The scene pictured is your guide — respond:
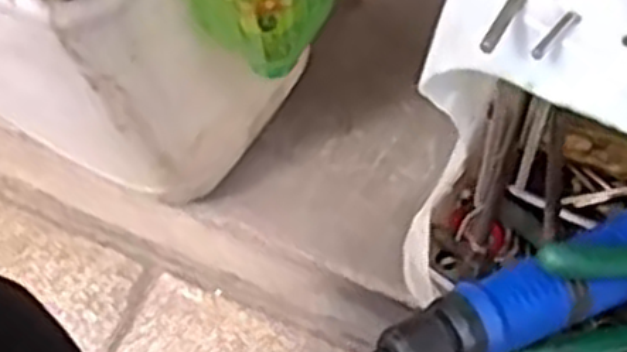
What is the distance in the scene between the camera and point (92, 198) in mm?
805

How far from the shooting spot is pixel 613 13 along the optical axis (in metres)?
0.366

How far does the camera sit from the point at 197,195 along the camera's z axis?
667mm

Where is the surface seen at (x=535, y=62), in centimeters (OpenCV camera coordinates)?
(8.0, -4.1, 37.1)

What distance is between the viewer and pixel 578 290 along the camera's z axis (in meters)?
0.539

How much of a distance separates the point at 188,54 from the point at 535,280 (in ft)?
0.685

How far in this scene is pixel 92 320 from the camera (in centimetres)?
85.4

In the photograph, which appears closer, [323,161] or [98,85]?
[98,85]

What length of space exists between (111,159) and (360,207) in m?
0.169

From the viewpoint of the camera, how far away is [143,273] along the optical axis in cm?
86.0

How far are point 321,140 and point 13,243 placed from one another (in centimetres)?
31.3

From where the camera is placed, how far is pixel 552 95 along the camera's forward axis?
0.370 m

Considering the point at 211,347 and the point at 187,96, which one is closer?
the point at 187,96

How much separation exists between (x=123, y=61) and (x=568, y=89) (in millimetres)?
221

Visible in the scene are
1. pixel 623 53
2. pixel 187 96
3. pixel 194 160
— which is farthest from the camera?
pixel 194 160

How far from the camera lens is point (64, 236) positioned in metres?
0.870

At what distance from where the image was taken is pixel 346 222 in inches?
26.99

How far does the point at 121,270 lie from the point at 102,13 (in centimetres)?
44.0

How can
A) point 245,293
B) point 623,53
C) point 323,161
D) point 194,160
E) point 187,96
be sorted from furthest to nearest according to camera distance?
point 245,293
point 323,161
point 194,160
point 187,96
point 623,53

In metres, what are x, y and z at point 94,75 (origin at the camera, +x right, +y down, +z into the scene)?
(-0.104, -0.048, 0.501)

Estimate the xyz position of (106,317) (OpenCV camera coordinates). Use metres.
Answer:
(-0.166, 0.114, 0.853)

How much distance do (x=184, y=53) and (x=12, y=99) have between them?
0.111 meters

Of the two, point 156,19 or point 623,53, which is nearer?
point 623,53
